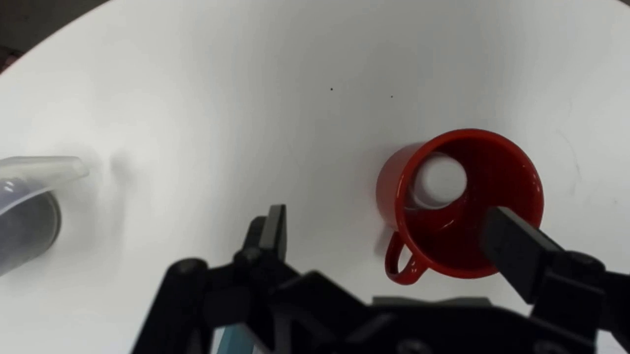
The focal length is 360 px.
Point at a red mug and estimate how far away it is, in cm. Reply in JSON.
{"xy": [438, 232], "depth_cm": 28.4}
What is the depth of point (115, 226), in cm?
29.3
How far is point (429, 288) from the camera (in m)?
0.305
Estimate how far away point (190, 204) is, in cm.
29.4
